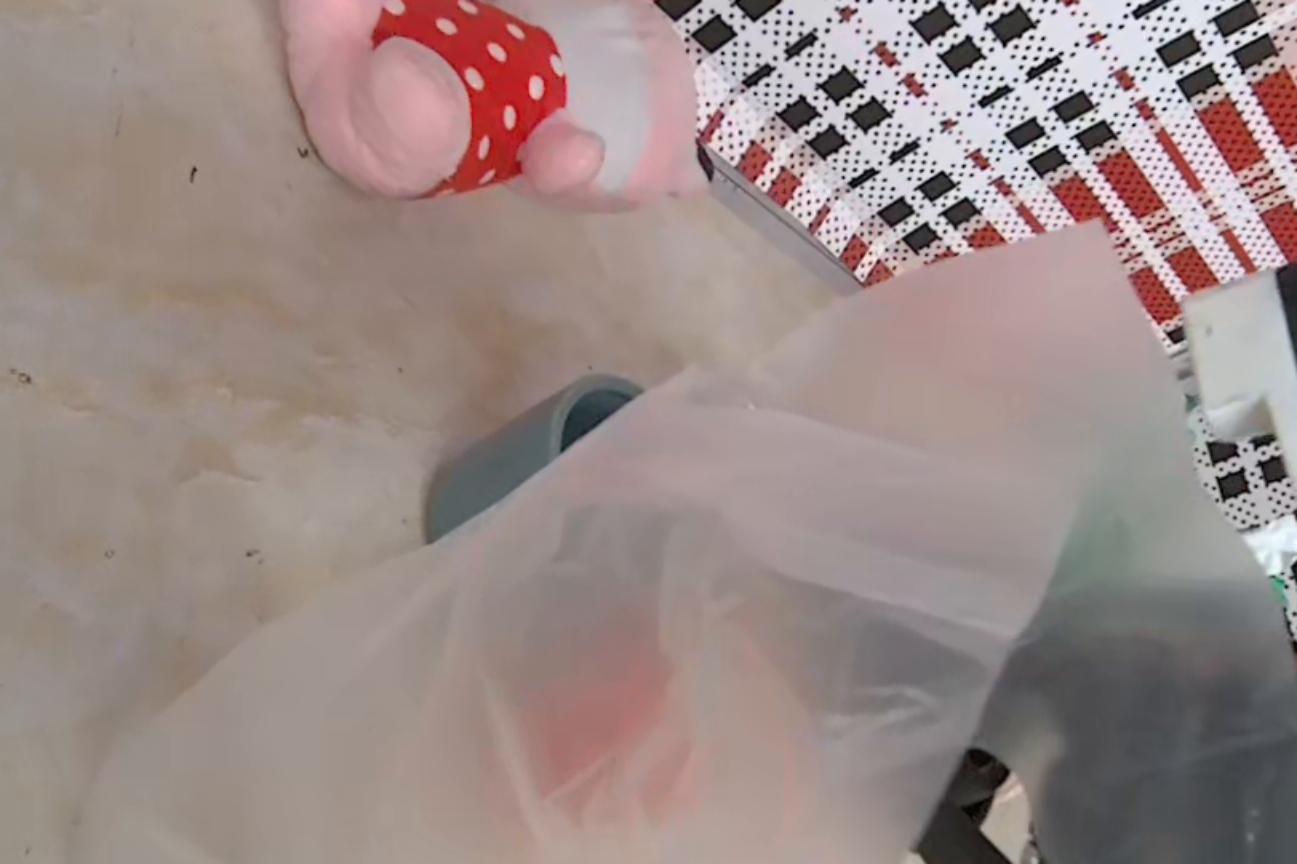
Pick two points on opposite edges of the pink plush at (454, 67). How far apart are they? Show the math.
True span ≈ 16.2 cm
Edge pixels: (288, 57), (693, 83)
Apparent span = √((693 - 288)² + (83 - 57)²) = 406 px
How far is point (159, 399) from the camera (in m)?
0.329
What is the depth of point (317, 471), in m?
0.362
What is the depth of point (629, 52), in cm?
44.8
